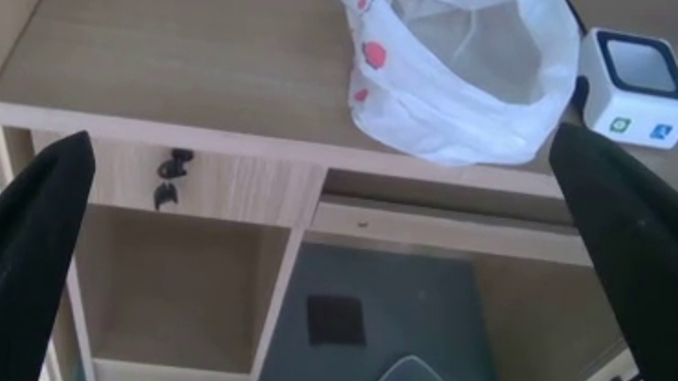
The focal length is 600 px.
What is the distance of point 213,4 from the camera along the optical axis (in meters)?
0.588

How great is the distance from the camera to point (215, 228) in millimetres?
1007

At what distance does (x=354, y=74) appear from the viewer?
1.741ft

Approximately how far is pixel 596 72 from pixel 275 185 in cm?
31.9

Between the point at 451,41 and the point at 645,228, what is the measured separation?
0.570 metres

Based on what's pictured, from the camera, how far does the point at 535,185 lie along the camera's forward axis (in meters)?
0.549

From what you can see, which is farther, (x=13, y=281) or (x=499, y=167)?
(x=499, y=167)

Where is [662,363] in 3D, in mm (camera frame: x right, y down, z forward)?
(49, 26, 100)

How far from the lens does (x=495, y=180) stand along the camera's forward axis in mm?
539

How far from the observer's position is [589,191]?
12.1 cm

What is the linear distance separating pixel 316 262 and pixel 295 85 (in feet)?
2.064

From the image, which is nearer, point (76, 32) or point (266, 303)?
point (76, 32)

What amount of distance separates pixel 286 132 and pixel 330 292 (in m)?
0.641

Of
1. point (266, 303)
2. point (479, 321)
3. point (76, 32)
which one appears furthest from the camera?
point (479, 321)

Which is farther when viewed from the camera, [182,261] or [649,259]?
[182,261]

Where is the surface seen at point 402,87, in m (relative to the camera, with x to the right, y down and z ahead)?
(0.047, -0.082, 0.488)

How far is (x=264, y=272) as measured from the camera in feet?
2.664

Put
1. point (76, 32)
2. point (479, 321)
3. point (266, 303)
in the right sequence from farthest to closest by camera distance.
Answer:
point (479, 321), point (266, 303), point (76, 32)

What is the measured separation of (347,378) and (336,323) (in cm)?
9.6

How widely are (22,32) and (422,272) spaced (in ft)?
2.802

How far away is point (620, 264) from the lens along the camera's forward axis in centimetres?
11.1

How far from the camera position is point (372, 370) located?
1029mm

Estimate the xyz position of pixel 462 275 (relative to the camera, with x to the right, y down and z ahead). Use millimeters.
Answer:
(228, 162, 1197)
